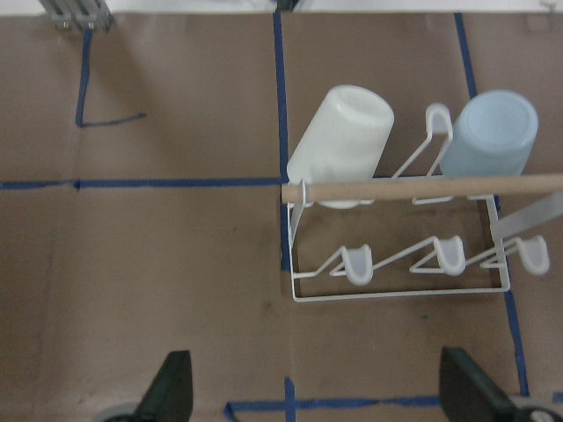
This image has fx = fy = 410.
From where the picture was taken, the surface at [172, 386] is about 12.3 cm away.
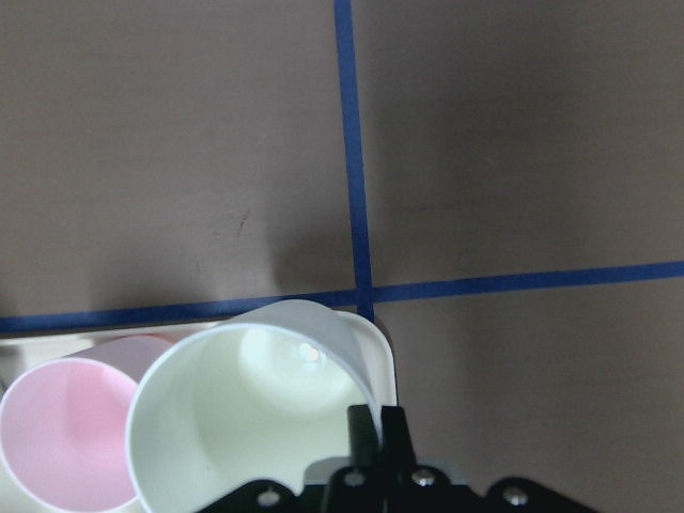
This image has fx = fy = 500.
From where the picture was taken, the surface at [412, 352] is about 30.7 cm away.
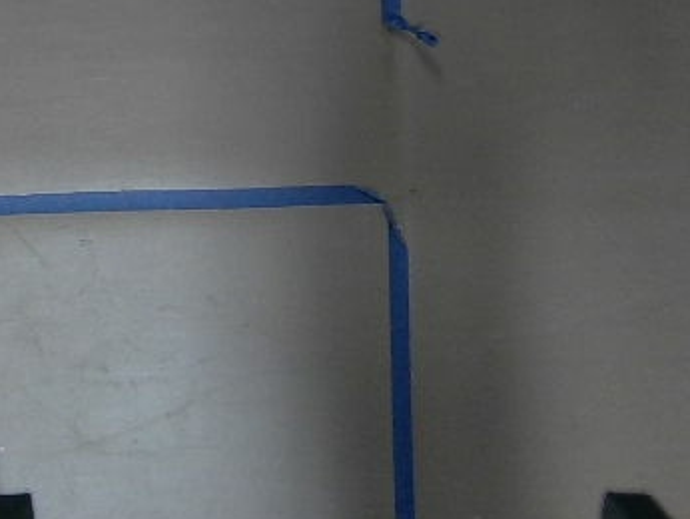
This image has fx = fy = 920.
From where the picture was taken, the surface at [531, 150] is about 47.3 cm away.
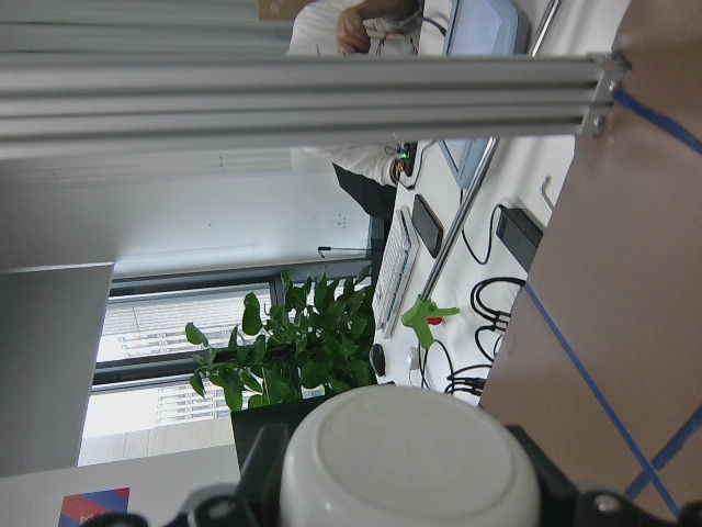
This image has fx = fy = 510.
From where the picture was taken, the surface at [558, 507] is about 11.3 cm away.
